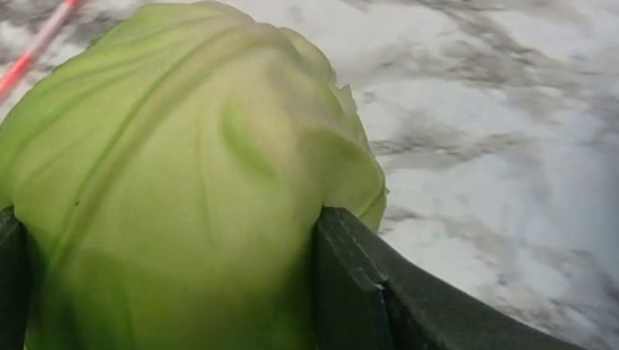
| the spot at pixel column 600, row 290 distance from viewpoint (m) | 0.417 |
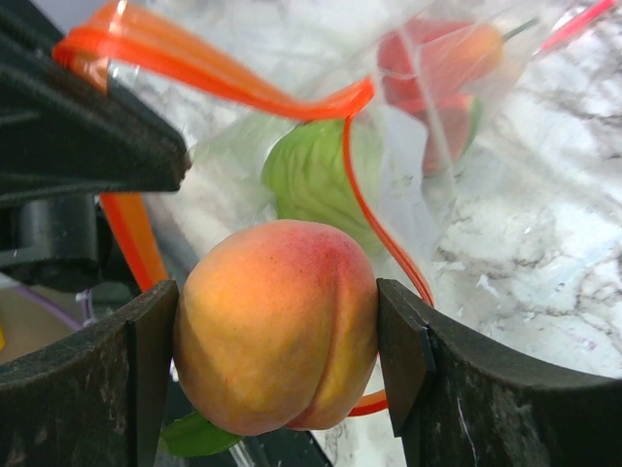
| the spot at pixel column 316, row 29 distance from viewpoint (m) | 0.383 |
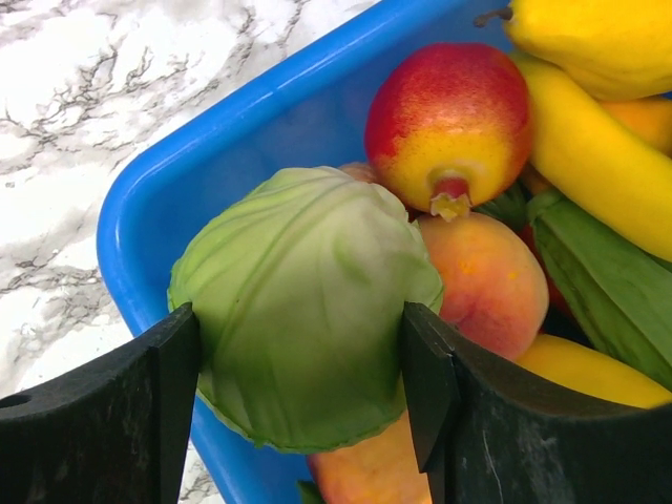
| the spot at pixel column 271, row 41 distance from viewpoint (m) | 0.317 |
